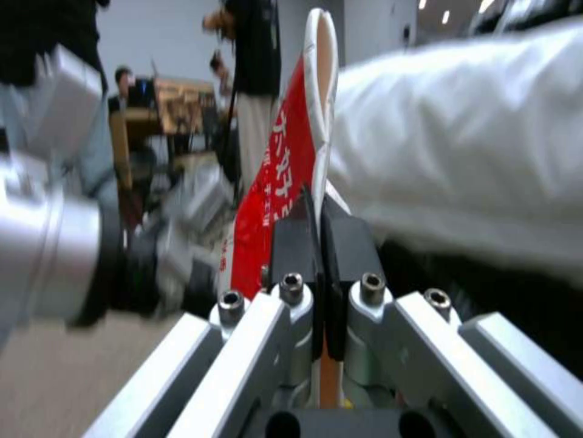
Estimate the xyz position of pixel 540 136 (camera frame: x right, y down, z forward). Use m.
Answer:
(0.266, -0.067, 0.314)

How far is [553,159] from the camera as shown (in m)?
0.307

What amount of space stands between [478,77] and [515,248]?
0.523 feet

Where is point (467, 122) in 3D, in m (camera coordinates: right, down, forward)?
(0.215, -0.089, 0.359)

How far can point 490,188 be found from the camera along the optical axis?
1.143ft

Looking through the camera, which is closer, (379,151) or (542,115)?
(542,115)

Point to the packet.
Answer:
(285,176)

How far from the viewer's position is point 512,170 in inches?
13.04

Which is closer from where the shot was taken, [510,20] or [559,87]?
[559,87]

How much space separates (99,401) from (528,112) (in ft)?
3.103

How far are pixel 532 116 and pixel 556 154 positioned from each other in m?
0.039

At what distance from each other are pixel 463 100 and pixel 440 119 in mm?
29

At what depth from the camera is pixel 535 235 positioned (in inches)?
12.97

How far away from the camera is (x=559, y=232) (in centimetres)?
31.6

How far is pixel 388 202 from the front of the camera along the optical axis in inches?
16.98

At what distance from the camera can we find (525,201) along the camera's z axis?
0.328m

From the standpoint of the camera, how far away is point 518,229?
33.9 cm
